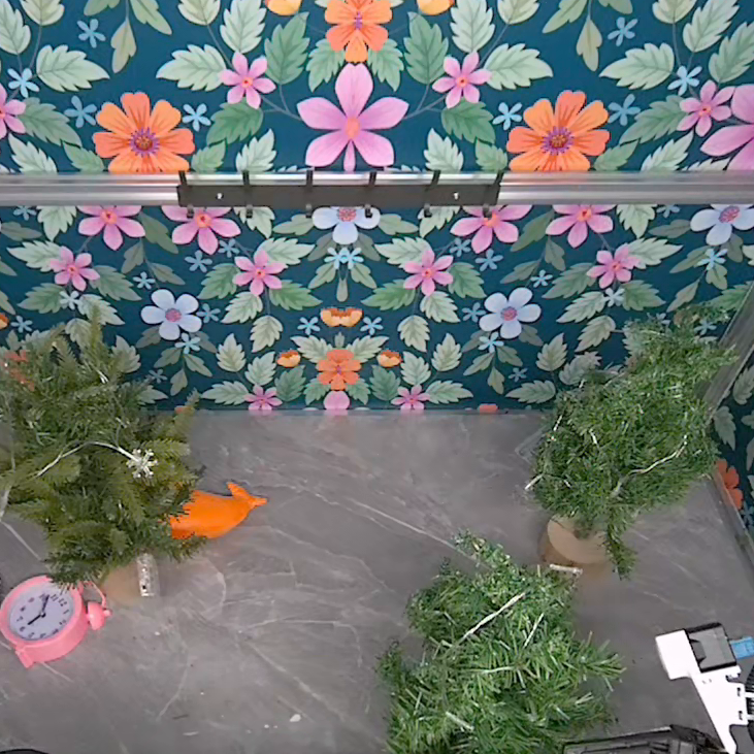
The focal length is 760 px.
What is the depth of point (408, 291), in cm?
109.9
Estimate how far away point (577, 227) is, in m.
1.02
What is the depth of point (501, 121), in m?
0.90
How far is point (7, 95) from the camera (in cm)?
87.2
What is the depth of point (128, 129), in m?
0.90
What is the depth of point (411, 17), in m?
0.81
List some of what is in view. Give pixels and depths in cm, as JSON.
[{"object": "orange plush toy", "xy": [207, 514], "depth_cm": 106.0}, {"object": "black hook rail", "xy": [189, 195], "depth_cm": 93.4}]
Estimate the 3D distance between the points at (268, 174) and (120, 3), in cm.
24.7
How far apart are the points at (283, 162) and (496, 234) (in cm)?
30.6
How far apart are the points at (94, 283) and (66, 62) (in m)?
0.30
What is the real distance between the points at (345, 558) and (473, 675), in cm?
45.2
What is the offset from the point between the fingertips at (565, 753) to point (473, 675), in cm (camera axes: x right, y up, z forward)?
-5.5, 4.4, 5.6
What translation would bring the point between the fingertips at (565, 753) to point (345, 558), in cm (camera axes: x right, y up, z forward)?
-13.4, 9.7, 49.8
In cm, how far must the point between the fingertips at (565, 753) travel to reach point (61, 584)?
53.5
